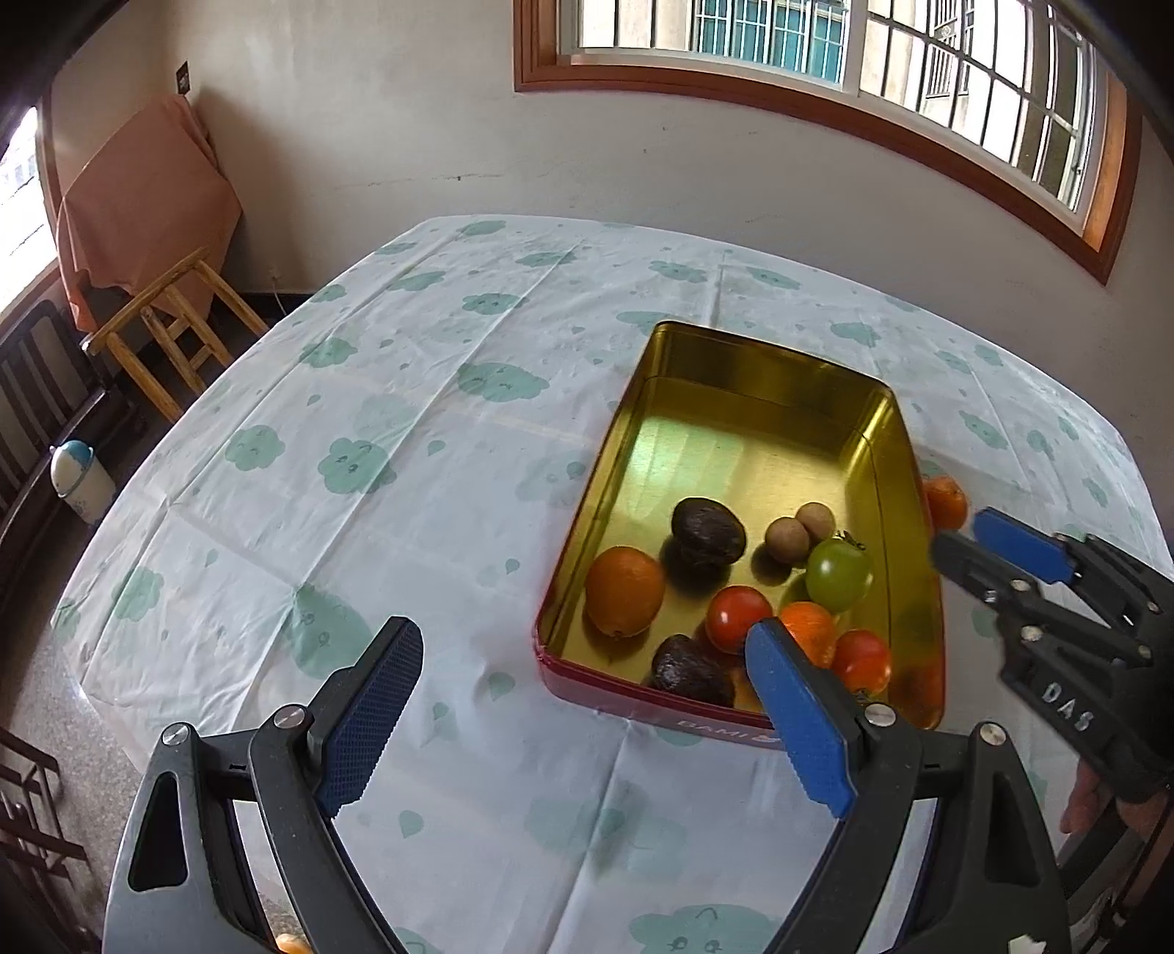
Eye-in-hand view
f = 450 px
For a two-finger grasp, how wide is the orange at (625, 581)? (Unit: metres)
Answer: Maybe 0.03 metres.
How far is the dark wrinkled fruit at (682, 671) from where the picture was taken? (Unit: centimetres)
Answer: It's about 16 centimetres away.
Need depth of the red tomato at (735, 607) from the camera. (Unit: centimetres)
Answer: Maybe 18 centimetres.
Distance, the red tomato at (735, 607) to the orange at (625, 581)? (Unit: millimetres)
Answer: That's roughly 50 millimetres.
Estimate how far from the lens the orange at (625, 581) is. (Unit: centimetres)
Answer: I'd estimate 19 centimetres.
